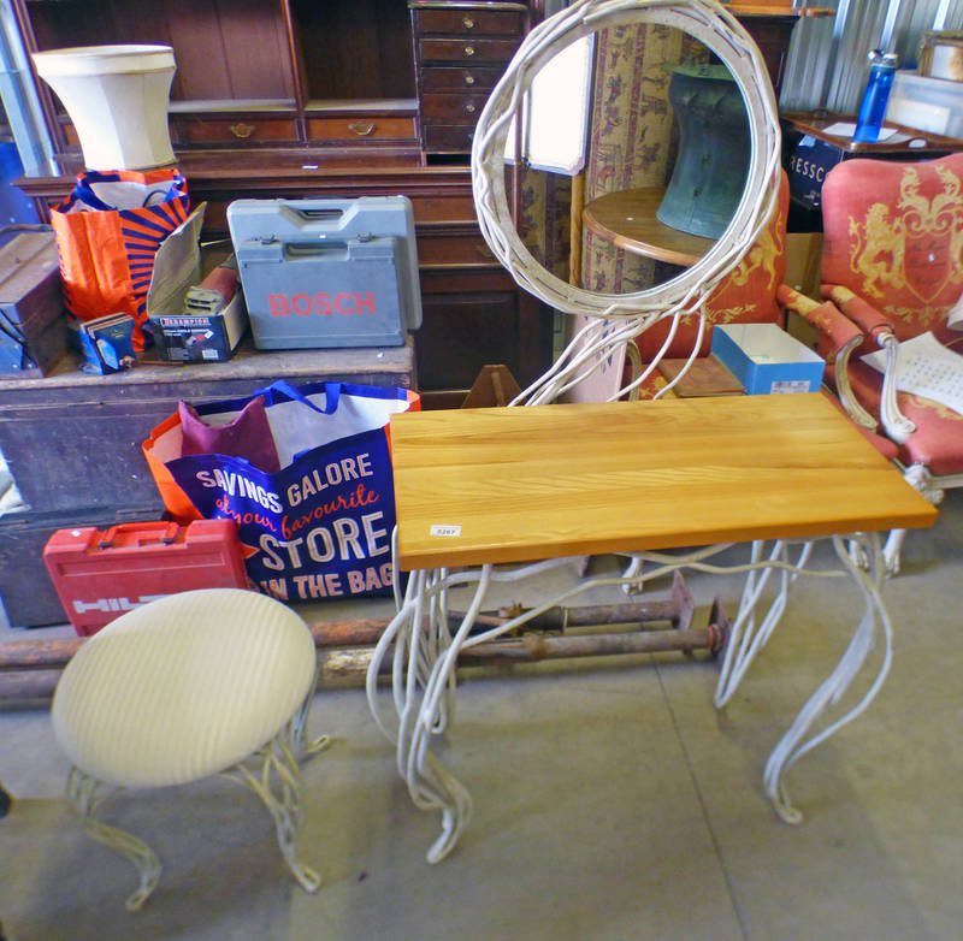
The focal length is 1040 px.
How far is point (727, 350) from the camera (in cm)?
230.7
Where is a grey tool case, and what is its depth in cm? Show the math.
Pixel: (329, 271)
Edge pixels: (237, 256), (418, 285)
Apparent size = √((418 − 237)² + (285 − 256)²) = 183 px
Physical size ≈ 36.7 cm
Distance from the camera = focal length × physical size ÷ apparent size = 1040 × 36.7 ÷ 183 = 208.6 cm
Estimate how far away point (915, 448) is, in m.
2.137
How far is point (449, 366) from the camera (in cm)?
269.2
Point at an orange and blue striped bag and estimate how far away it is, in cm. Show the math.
Pixel: (116, 238)
Edge pixels: (84, 318), (145, 171)
Apparent size = √((145 − 84)² + (318 − 171)²) = 159 px
Physical size ≈ 31.4 cm
Distance from the camera = focal length × physical size ÷ apparent size = 1040 × 31.4 ÷ 159 = 205.4 cm
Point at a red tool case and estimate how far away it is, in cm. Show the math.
Pixel: (140, 566)
Edge pixels: (53, 580), (238, 549)
Apparent size = √((238 − 53)² + (580 − 549)²) = 188 px
Physical size ≈ 35.6 cm
Distance from the camera = focal length × physical size ÷ apparent size = 1040 × 35.6 ÷ 188 = 196.9 cm
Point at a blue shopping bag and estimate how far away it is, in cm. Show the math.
Pixel: (308, 486)
Edge pixels: (173, 416), (390, 539)
Apparent size = √((390 − 173)² + (539 − 416)²) = 249 px
Physical size ≈ 48.7 cm
Distance from the camera = focal length × physical size ÷ apparent size = 1040 × 48.7 ÷ 249 = 203.4 cm
